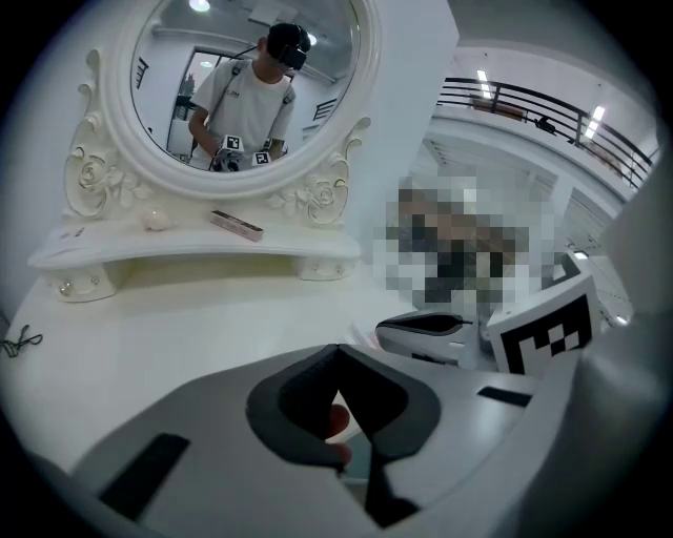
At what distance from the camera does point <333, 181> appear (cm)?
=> 38.1
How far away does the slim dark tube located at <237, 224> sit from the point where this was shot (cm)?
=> 26.0
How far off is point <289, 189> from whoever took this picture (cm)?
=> 33.5
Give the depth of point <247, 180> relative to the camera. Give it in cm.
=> 26.3
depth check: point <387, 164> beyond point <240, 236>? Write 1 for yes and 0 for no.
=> 1
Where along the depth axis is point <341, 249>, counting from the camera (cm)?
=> 37.8
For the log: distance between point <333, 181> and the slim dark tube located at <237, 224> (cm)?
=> 25.9
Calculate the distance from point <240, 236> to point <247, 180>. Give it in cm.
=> 11.5
